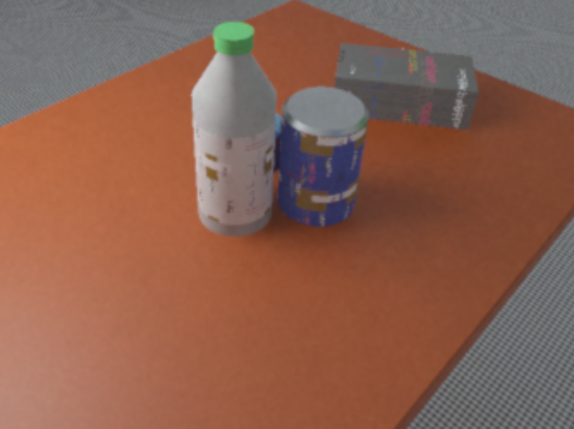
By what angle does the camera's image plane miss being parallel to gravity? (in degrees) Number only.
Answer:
44
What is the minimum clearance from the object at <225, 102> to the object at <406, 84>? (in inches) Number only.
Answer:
6.4
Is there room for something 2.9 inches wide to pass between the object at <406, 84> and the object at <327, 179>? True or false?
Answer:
true
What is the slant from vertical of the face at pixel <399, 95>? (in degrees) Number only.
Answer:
0
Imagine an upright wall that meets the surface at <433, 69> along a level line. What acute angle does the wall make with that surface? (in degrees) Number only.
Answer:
90
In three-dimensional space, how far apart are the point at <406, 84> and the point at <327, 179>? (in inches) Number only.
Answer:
8.0
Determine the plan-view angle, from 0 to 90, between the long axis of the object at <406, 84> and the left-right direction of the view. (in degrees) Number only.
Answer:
8
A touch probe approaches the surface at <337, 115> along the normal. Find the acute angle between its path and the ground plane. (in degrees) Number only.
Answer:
90
